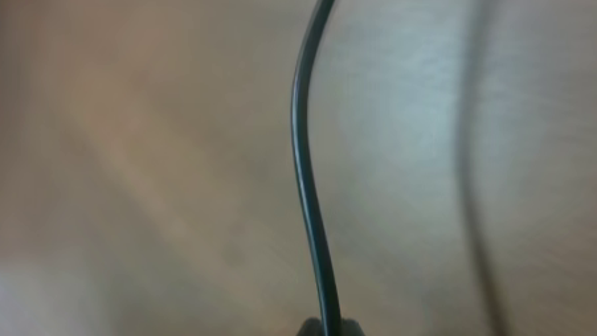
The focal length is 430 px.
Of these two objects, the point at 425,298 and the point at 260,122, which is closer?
the point at 425,298

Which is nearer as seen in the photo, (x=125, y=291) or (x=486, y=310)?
(x=486, y=310)

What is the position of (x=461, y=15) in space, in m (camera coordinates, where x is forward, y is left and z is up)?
(0.114, -0.044, 0.041)

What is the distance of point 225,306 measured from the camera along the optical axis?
0.16 meters

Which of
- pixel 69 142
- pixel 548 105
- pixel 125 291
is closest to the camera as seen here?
pixel 548 105

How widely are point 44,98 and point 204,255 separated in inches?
9.63

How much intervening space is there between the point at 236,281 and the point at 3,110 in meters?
0.38

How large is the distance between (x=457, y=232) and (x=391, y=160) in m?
0.03

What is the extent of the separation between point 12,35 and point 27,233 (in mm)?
217

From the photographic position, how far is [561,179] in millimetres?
91

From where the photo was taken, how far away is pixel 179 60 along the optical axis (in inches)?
8.37

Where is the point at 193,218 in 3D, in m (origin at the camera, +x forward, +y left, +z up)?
(0.185, 0.044, -0.022)

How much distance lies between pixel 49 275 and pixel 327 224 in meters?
0.23

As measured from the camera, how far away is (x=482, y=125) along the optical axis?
105 mm

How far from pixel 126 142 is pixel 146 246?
0.06 m

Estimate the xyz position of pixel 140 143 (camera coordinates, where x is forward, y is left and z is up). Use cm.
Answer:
(22.7, 8.0, 1.2)

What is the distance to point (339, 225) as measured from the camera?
5.18 inches

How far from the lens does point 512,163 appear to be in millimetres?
99

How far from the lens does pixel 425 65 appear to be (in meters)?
0.12

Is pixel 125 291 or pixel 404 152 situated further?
pixel 125 291

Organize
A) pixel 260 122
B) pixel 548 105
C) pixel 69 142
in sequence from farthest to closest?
pixel 69 142 → pixel 260 122 → pixel 548 105

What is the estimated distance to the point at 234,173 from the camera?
17.0 centimetres

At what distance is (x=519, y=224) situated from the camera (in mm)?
95
